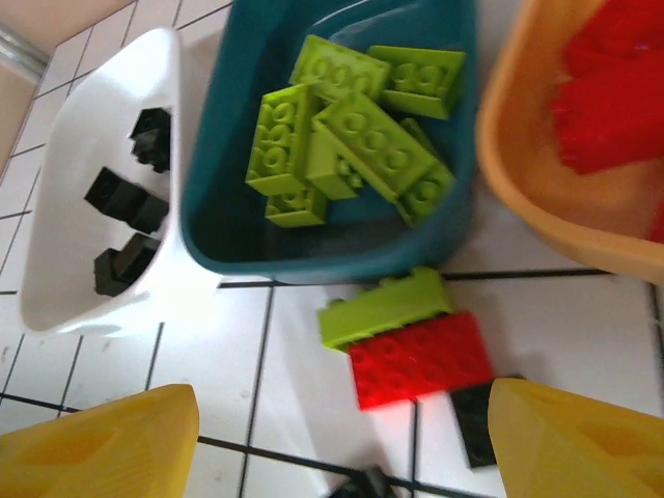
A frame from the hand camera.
Q1. Give me the direct distance from the spot at pixel [525, 175] to the spot at pixel [440, 65]. In centimetres, please.
A1. 8.3 centimeters

Q2. In this picture, how far from the camera is the spot at pixel [169, 466]? In centimetres, please.
A2. 7.9 centimeters

Q3. Report the depth value at the spot at pixel [544, 317]. In centimetres, please.
A3. 18.6 centimeters

Q4. Give the depth of the spot at pixel [525, 175] relative to the camera. In centimetres, please.
A4. 19.8 centimeters

Q5. Quick one: depth of the spot at pixel [270, 388]? In centimetres, please.
A5. 24.4 centimeters

